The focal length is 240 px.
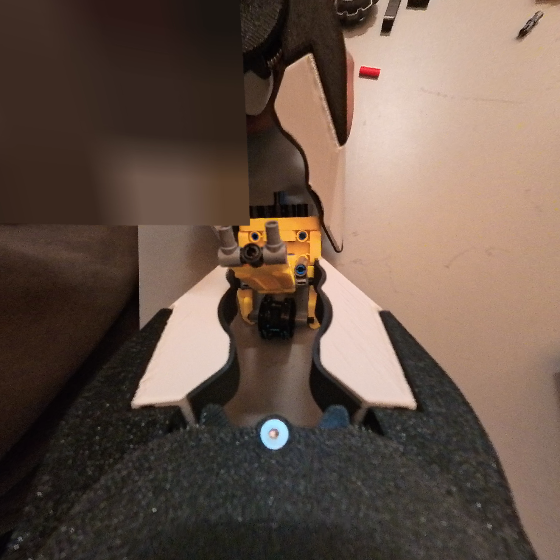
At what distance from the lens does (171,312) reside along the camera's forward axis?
0.300ft

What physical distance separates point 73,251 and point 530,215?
0.319m

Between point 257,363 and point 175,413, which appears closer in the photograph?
point 175,413

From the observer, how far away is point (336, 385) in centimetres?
6.8

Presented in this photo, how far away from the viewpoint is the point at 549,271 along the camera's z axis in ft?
0.495

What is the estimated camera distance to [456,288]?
16.0cm

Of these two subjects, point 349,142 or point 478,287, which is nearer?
point 478,287

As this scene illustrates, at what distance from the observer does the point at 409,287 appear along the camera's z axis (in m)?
0.167

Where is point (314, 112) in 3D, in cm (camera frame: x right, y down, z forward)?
(1.7, -8.1, 11.7)

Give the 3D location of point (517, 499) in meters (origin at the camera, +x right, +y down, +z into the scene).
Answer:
(0.138, 0.128, 0.139)

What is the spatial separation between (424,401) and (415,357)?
0.048 feet

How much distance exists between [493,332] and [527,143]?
5.14 inches

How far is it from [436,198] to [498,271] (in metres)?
0.063

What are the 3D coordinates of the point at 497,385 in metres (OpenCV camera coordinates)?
(0.134, 0.066, 0.149)

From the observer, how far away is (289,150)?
19.9cm

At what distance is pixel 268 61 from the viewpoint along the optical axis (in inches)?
4.45

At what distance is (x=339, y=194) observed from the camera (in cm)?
13.9

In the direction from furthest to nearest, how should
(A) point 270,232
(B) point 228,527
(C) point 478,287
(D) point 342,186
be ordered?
(C) point 478,287
(D) point 342,186
(A) point 270,232
(B) point 228,527

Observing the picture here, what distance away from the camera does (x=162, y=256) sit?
21.0 cm

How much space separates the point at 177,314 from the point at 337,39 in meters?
0.131

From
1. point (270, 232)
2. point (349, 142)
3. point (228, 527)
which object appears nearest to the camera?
point (228, 527)

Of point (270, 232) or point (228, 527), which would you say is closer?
point (228, 527)

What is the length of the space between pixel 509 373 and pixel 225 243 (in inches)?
7.34
